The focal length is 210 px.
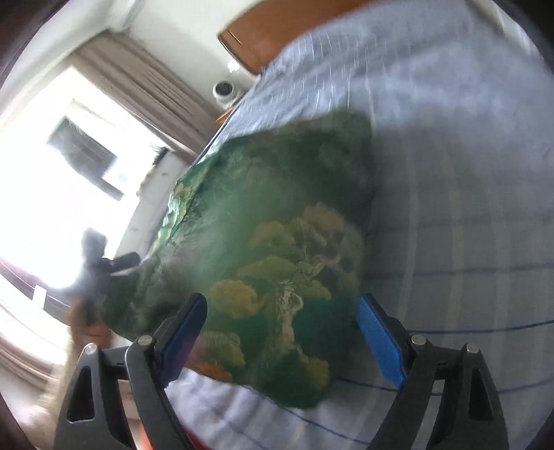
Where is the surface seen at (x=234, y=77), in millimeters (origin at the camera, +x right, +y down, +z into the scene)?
(-430, -1488, 1548)

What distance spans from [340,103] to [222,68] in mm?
1823

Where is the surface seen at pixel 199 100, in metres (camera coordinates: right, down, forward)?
(-0.870, -1.456, 1.819)

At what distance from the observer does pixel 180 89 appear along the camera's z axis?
166.2 cm

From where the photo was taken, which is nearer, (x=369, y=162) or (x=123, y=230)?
(x=369, y=162)

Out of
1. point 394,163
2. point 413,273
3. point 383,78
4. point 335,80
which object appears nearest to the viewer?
point 413,273

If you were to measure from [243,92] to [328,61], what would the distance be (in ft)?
4.330

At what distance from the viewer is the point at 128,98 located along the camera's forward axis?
1.335m

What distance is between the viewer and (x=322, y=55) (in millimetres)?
728

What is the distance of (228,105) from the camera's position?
1.676 m

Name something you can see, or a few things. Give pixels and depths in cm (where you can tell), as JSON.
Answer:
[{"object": "curtain", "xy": [149, 80], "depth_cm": 141.3}, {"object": "small white fan", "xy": [225, 92], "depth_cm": 160.7}, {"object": "garment", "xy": [277, 242]}, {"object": "wooden headboard", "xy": [249, 38]}, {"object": "bright window", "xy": [52, 194]}]

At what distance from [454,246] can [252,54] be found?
184.6 centimetres

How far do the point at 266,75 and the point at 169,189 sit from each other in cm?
134.1

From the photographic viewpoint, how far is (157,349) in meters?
0.063

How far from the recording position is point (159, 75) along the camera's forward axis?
147.1 centimetres

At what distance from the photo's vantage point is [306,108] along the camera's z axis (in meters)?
0.502

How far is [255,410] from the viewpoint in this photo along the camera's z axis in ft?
0.526

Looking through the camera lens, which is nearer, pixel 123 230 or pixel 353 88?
pixel 353 88
